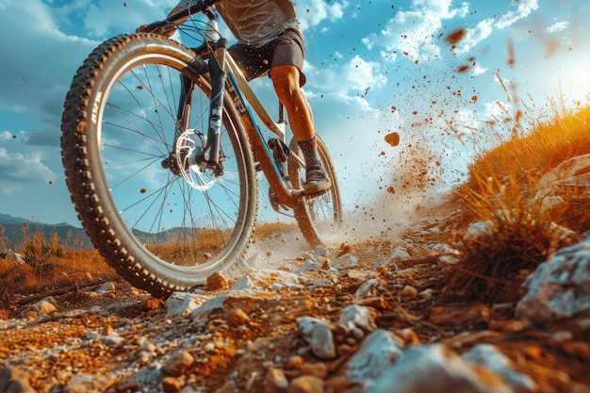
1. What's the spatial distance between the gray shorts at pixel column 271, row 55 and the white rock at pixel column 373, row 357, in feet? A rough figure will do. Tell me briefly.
Close to 5 feet.
